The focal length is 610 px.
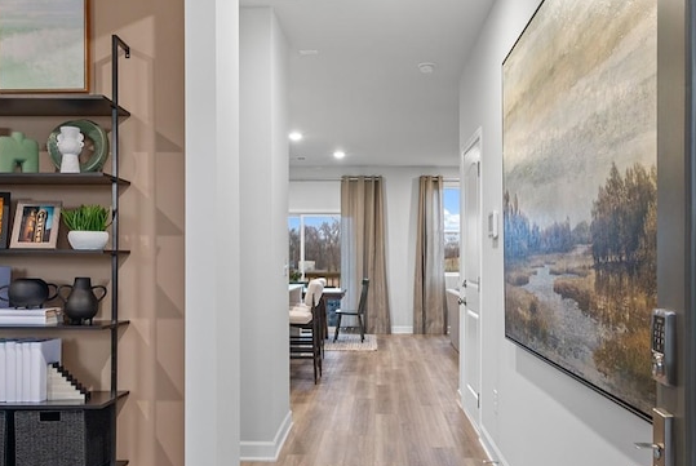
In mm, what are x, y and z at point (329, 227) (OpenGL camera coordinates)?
(-317, 93, -10710)

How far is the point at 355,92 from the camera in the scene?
18.6ft

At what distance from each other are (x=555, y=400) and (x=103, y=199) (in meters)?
1.87

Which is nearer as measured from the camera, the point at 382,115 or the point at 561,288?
the point at 561,288

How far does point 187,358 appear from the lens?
6.67 ft

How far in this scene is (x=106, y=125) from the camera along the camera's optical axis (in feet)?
7.25

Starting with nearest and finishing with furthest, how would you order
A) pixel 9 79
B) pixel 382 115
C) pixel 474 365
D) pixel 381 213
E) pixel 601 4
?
pixel 601 4, pixel 9 79, pixel 474 365, pixel 382 115, pixel 381 213

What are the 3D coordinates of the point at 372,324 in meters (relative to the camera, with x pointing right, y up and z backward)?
(0.41, -1.52, -10.15)

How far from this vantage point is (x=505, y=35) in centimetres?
333

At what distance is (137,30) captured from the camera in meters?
2.21

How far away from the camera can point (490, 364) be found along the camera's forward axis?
3764 mm

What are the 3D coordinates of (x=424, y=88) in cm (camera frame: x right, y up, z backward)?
(70, 133, -555)

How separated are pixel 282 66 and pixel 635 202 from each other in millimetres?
3097

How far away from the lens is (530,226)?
8.58 feet

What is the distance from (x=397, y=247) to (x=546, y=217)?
7980 millimetres

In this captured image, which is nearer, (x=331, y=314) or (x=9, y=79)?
(x=9, y=79)

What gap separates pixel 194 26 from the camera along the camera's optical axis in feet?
6.64

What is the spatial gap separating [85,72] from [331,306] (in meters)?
8.10

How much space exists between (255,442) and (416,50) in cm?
295

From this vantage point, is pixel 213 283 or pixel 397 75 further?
pixel 397 75

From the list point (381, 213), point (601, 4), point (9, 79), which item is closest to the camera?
point (601, 4)

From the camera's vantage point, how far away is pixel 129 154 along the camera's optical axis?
2186 millimetres

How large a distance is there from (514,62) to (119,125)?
1849 millimetres
